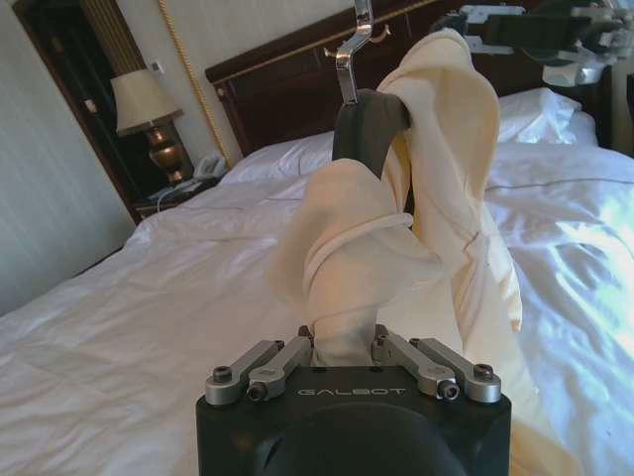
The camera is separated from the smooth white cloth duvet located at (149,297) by 114 cm.
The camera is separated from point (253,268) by 107 cm.
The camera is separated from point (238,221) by 134 cm.
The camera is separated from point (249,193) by 160 cm.
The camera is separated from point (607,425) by 45 cm.
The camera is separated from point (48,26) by 305 cm.
